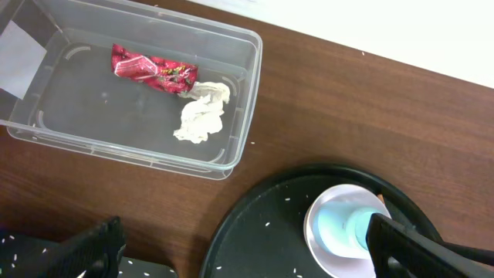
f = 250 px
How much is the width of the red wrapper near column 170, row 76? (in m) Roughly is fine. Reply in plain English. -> A gripper closing on the red wrapper near column 170, row 76 needs an opening of about 0.05 meters.
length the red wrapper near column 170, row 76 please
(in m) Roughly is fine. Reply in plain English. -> The object referred to as the red wrapper near column 170, row 76 is roughly 0.13 meters long.
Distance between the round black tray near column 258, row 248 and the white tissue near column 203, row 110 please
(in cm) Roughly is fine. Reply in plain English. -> From the round black tray near column 258, row 248 to the white tissue near column 203, row 110 it is 21 centimeters.
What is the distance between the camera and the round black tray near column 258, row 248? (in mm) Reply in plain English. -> The round black tray near column 258, row 248 is at a depth of 347 millimeters.
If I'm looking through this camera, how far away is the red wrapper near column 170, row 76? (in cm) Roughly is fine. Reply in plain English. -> Measured from the camera, the red wrapper near column 170, row 76 is 38 centimeters away.
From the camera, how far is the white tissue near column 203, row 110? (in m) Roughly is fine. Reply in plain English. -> From the lens, the white tissue near column 203, row 110 is about 0.36 meters away.
